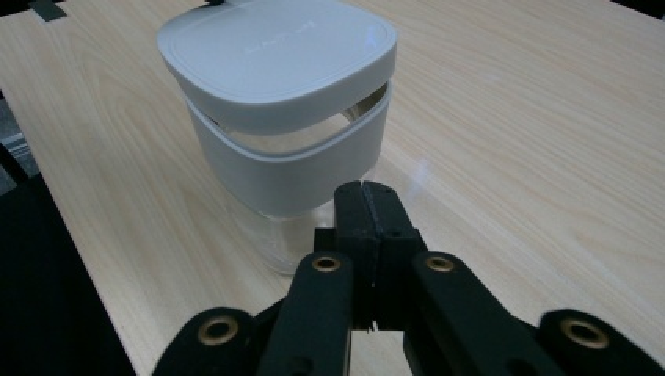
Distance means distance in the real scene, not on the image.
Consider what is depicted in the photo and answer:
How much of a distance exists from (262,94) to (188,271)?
5.09 inches

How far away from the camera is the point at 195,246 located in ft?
0.655

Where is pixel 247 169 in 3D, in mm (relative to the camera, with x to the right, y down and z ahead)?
(-29, -7, 119)

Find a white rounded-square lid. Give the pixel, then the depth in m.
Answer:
(275, 54), 0.117 m

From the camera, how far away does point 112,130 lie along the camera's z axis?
252mm

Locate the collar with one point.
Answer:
[300,166]

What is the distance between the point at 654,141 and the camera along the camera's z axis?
26.5 centimetres

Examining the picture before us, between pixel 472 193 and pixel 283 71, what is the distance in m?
0.169

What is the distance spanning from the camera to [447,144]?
0.840 ft

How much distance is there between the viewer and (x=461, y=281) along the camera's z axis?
2.60 inches

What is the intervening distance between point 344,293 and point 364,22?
0.108 m

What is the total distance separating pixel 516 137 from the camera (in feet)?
0.863

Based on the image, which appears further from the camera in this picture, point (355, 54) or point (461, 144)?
point (461, 144)

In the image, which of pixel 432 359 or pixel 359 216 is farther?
pixel 359 216

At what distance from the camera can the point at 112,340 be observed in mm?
191

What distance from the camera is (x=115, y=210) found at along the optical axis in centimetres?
21.2

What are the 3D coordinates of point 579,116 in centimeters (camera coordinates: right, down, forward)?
(20.6, -6.0, 28.0)

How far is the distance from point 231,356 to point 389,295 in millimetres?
40

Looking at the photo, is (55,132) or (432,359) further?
(55,132)
